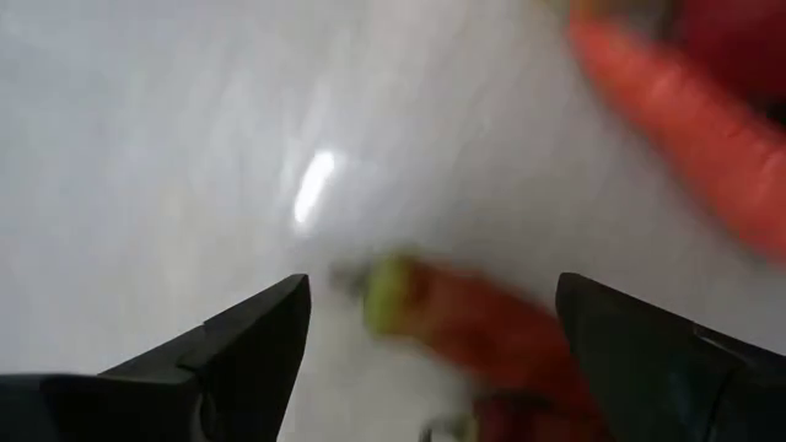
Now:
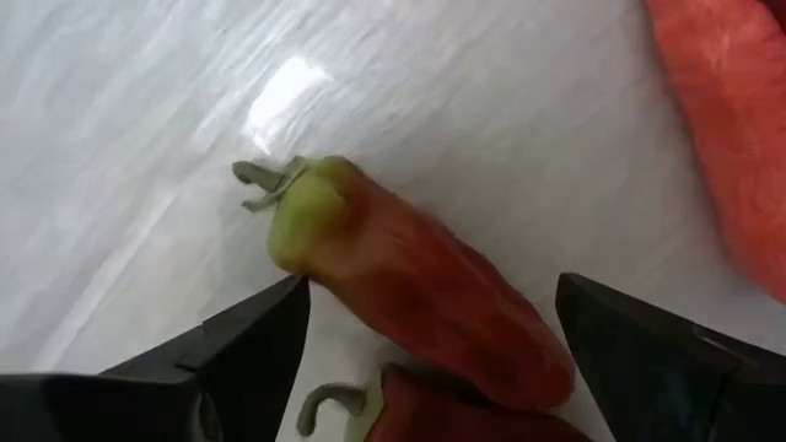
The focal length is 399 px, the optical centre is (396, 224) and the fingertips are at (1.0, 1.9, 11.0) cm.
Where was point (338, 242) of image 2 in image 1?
[414, 309]
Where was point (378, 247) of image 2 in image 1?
[444, 304]
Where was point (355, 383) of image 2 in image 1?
[450, 413]
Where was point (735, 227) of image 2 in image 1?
[726, 215]
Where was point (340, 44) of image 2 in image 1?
[356, 133]
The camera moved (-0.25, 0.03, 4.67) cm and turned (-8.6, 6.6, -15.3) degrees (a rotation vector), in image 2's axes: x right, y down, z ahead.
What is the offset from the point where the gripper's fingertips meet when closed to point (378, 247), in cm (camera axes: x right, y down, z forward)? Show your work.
Same point in image 1: (444, 304)
Lens distortion: small
Without the rotation = (444, 304) rotated by (8.6, -6.6, 15.3) degrees = (383, 247)
Shift in x = 383 - 378 = 5 px, too small to triangulate
Depth by eye ≈ 11.0 cm
Right of the camera = (x - centre x) × depth / focal length = (378 - 396) × 11.0 / 399 = -0.5 cm
Down from the camera = (y - centre y) × depth / focal length = (247 - 224) × 11.0 / 399 = 0.6 cm
Offset = (right, down, depth) - fingertips = (-0.5, 0.6, 11.0) - (1.0, 1.9, 11.0) = (-1.5, -1.3, 0.0) cm
Between the fingers? maybe
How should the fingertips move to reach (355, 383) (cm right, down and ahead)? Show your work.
Same point in image 1: (450, 413)
Lens distortion: small
Without the rotation = (450, 413) rotated by (8.6, -6.6, 15.3) degrees = (361, 345)
Shift in y = 345 - 383 = -38 px
Pixels from centre = 345 - 224 = 121 px
Depth = (focal length × move down - pixels from centre × move ahead) / shift = (399 × 0.03 - 121 × 4.67) / (-38) = (11.97 - 565.07) / (-38) = -553.1 / (-38) = 14.6 cm
Right of the camera = (x - centre x) × depth / focal length = (355 - 396) × 14.6 / 399 = -1.5 cm
Down from the camera = (y - centre y) × depth / focal length = (383 - 224) × 14.6 / 399 = 5.8 cm
Offset = (right, down, depth) - fingertips = (-1.5, 5.8, 14.6) - (1.0, 1.9, 11.0) = (-2.5, 3.9, 3.6) cm
Between the fingers? no
